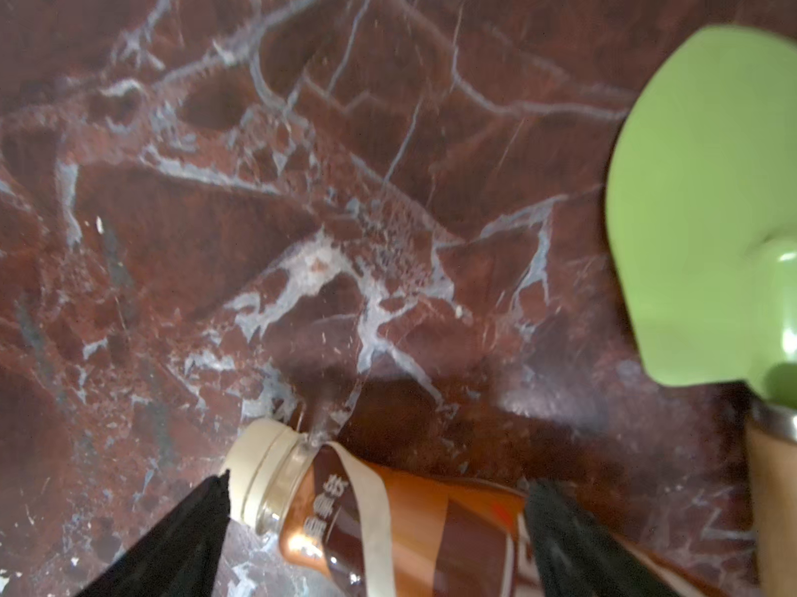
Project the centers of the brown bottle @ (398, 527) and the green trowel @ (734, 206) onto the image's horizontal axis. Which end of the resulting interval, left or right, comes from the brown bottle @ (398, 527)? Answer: left
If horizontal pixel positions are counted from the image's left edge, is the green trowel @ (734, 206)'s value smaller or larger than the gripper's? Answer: larger
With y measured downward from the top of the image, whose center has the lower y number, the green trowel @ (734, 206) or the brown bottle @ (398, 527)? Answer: the green trowel
